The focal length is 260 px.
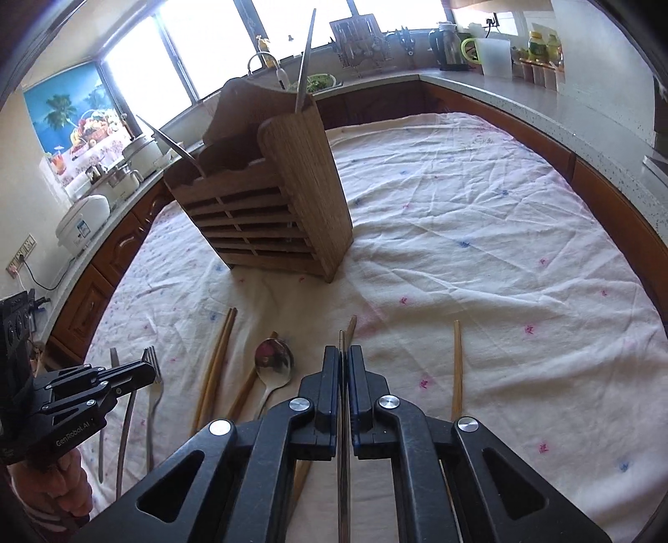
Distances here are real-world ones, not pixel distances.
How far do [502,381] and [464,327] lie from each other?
4.6 cm

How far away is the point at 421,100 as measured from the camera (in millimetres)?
888

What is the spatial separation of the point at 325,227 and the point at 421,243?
0.283ft

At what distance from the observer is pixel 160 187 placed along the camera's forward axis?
1111 millimetres

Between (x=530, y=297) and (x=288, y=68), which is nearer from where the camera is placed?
(x=530, y=297)

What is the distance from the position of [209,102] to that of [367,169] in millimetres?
1723

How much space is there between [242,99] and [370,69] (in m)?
1.417

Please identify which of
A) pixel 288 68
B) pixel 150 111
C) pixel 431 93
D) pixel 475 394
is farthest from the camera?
pixel 150 111

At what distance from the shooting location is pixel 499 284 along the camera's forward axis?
0.167 metres

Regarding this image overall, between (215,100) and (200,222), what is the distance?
1732 mm

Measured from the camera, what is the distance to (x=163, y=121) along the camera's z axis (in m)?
1.450

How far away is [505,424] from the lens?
4.30 inches

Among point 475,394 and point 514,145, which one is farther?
point 514,145

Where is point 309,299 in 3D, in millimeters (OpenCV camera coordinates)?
(-25, 11, 216)

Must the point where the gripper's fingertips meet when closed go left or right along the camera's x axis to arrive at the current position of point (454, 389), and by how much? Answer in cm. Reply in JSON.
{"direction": "right", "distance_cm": 6.8}

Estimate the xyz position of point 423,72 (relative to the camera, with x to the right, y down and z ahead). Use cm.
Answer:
(37.2, -95.1, 80.1)

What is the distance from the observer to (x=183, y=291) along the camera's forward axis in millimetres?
285

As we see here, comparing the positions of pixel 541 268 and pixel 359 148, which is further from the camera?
pixel 359 148

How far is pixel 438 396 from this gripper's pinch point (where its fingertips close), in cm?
6.5

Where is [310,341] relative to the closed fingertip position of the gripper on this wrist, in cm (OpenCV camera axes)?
(-2.2, 0.4, 6.0)

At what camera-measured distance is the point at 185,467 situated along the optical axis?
4.3cm

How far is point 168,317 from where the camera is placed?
263 mm

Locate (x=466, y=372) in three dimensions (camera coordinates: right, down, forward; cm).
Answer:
(7.8, 5.3, 13.9)

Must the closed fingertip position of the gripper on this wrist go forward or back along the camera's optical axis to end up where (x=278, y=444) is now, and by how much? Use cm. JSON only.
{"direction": "back", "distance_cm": 7.5}

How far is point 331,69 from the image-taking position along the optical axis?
1.117 metres

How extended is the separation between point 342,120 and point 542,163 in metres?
0.995

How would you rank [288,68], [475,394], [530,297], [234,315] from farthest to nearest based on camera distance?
[288,68]
[234,315]
[530,297]
[475,394]
